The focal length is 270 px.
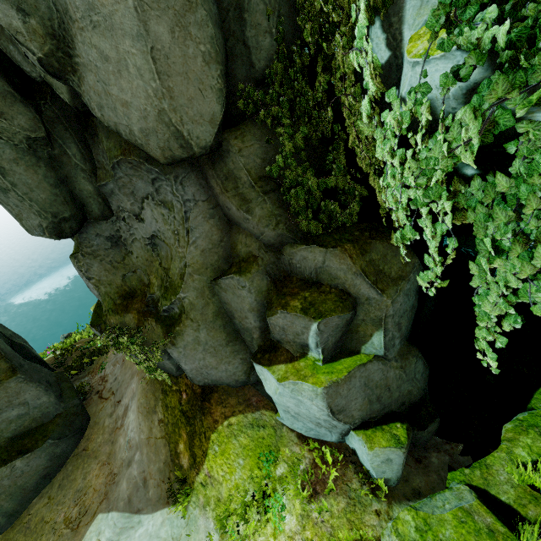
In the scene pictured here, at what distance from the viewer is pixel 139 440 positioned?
322 inches

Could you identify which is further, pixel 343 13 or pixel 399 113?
pixel 343 13

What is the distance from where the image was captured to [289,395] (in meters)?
5.49

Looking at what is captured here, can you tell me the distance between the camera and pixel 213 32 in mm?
4254

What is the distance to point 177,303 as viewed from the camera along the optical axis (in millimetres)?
6711

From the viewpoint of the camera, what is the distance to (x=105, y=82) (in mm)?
4500

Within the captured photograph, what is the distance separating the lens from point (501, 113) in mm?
2287

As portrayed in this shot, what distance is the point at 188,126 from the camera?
4781mm

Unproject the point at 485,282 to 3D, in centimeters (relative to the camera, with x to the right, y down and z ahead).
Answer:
(263, 15, 331)

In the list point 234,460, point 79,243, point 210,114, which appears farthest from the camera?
point 79,243

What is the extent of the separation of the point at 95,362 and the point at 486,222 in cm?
1551

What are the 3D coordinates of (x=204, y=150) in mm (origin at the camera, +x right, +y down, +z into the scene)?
(-1250, -2298, 5160)

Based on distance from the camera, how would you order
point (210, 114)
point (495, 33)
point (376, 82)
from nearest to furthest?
point (495, 33)
point (376, 82)
point (210, 114)

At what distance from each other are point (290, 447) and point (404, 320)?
13.2ft

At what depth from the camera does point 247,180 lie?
542 cm

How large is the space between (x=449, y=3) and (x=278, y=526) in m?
8.37

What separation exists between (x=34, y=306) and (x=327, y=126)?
3770 inches

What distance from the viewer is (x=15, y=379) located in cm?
905

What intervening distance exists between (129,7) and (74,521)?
12204 millimetres

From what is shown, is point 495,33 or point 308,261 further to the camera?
point 308,261

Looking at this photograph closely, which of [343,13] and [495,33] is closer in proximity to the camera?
[495,33]

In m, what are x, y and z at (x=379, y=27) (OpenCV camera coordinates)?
(1.48, -3.28, 3.65)

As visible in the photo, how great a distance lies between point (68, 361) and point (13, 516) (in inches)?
261
